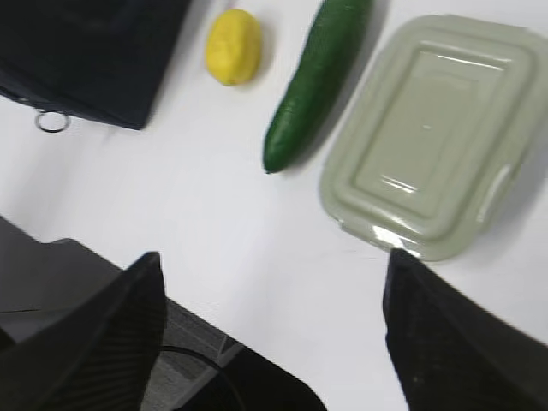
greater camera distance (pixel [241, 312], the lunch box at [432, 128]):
pixel [241, 312]
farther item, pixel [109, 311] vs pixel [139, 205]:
pixel [139, 205]
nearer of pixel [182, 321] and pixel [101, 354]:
pixel [101, 354]
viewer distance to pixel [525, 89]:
225 millimetres
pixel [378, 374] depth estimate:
291 millimetres
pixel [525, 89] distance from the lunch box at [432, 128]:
49 millimetres
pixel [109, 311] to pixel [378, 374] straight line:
251 millimetres
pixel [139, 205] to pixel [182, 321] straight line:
1133 millimetres
